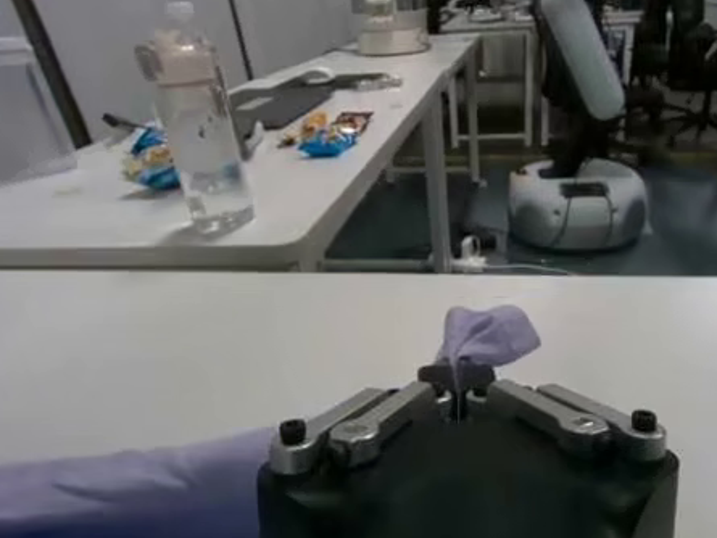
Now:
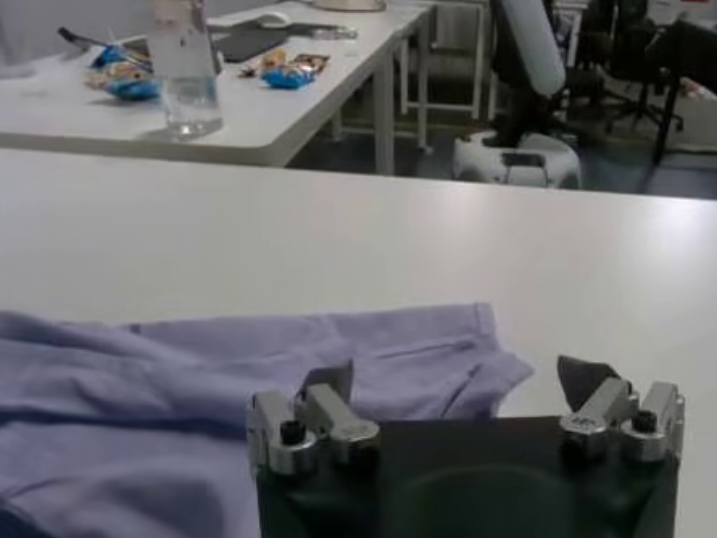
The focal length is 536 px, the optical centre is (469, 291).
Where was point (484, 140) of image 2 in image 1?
[540, 172]
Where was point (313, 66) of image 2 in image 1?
[355, 127]
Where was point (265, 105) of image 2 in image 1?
[302, 181]
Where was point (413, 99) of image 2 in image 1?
[463, 131]
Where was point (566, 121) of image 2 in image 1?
[624, 140]
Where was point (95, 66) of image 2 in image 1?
[134, 153]
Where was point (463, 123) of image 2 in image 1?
[516, 152]
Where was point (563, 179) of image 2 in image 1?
[629, 208]
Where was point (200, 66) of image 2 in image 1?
[223, 156]
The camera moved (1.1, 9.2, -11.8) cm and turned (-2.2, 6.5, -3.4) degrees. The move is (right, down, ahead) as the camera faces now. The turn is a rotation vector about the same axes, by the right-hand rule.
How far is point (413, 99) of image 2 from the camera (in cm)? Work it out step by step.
In image 1: (463, 131)
Lens distortion: small
Without the rotation = (463, 131) rotated by (2.2, -6.5, 3.4) degrees = (412, 105)
Disparity in y = 105 - 99 = 6 px, too small to triangulate
Depth by eye ≈ 403.6 cm
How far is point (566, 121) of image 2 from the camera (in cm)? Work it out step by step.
In image 1: (624, 140)
Lens distortion: small
Without the rotation = (624, 140) rotated by (2.2, -6.5, 3.4) degrees = (570, 129)
Disparity in y = 129 - 121 = 8 px, too small to triangulate
Depth by eye ≈ 366.5 cm
